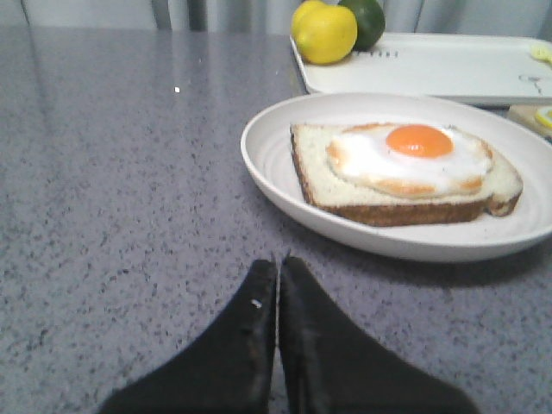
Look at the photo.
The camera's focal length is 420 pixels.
The range from the camera to the round white dish located at (266, 163) is 28.7 cm.
The distance from the camera to the point at (530, 40) is 63.0 cm.
The Euclidean distance from the round white dish located at (266, 163) to the point at (530, 346) measures 17.8 cm.
